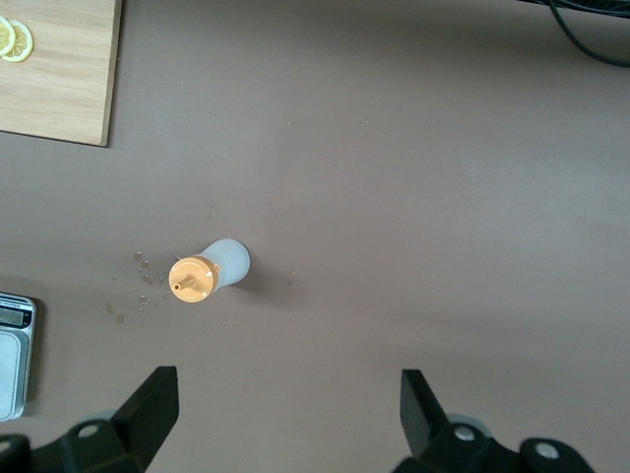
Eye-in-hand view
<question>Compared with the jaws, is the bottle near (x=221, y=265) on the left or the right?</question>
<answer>Left.</answer>
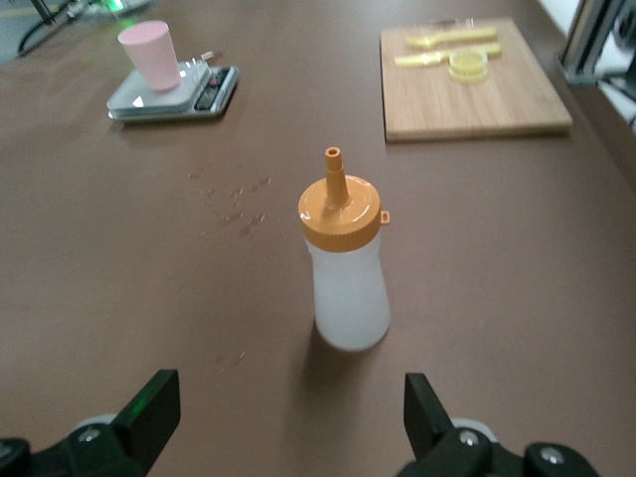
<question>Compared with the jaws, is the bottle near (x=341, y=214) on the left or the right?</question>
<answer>Right.</answer>
